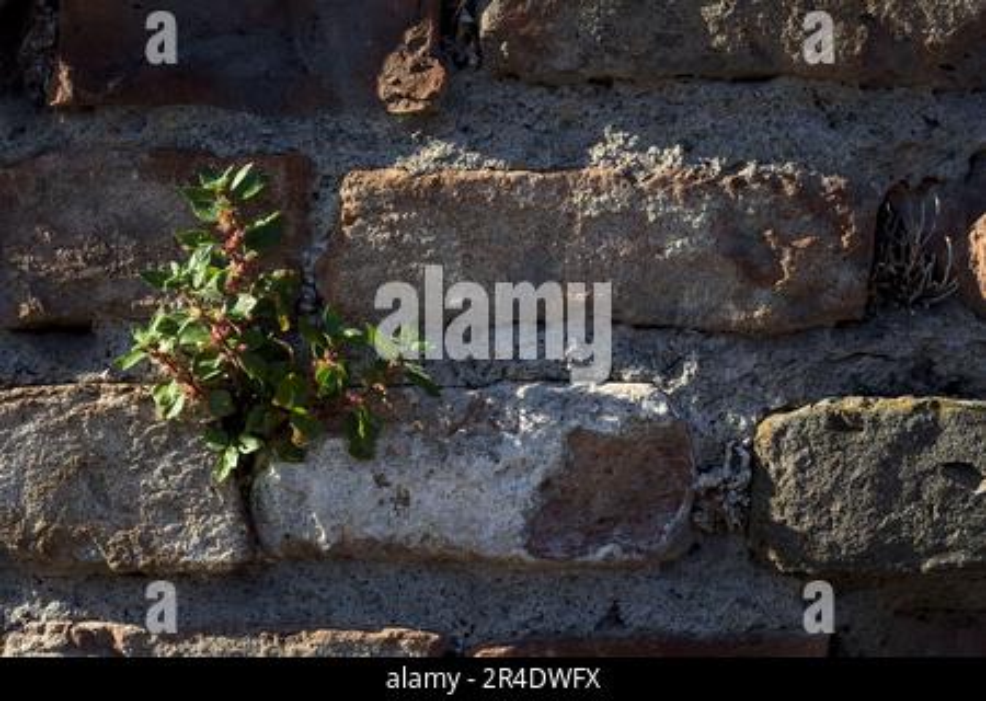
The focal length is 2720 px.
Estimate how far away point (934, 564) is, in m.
1.081
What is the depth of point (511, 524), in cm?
109.1
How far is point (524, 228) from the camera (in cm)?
110.2
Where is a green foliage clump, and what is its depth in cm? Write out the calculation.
Location: (259, 342)
Opposite edges: (182, 191), (362, 458)
Size in the image = √((362 − 182)² + (458 − 191)²) = 322 px
Actual size ≈ 13.0 cm
Distance = focal length × actual size / size in the image = 2720 × 13.0 / 322 = 109.8 cm
